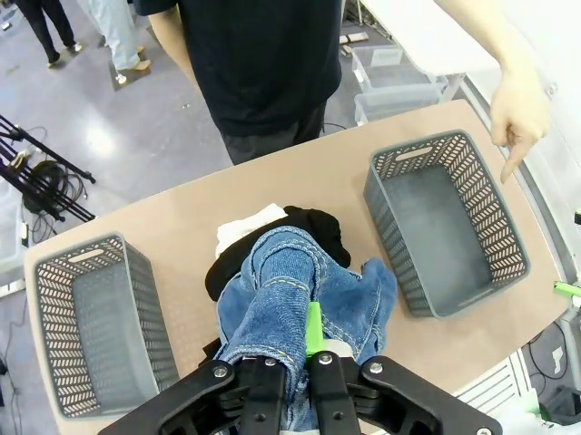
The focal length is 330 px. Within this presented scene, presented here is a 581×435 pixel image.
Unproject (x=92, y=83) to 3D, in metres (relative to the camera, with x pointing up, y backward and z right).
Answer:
(0.982, -1.934, -1.411)

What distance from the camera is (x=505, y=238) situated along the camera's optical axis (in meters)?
0.520

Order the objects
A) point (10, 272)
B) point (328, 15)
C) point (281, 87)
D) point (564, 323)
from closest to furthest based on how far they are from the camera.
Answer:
point (328, 15) → point (281, 87) → point (564, 323) → point (10, 272)

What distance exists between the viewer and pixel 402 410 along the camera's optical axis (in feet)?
0.282

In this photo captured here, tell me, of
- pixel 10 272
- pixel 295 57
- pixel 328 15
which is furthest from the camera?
pixel 10 272

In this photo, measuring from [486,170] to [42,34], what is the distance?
9.368 ft

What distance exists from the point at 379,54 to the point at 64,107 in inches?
86.04

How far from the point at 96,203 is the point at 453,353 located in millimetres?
1775

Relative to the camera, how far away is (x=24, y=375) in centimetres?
126.2

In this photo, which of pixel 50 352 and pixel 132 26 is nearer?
pixel 50 352

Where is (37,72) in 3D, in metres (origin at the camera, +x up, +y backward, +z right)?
(1.276, -2.041, -2.170)

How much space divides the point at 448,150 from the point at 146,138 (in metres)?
1.642

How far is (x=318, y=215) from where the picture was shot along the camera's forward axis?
0.578m

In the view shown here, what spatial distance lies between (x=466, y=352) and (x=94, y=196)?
6.022ft

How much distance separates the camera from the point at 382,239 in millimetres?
609

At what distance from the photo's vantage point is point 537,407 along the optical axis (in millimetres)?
583

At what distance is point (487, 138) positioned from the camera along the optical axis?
0.694m

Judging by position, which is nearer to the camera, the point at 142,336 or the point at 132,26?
the point at 142,336

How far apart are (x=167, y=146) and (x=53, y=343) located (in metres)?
1.424

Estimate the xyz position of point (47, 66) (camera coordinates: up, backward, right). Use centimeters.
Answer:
(132.1, -205.8, -206.8)

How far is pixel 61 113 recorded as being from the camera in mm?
1852

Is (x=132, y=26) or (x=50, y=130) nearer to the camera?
(x=132, y=26)

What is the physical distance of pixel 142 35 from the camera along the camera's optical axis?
6.852ft
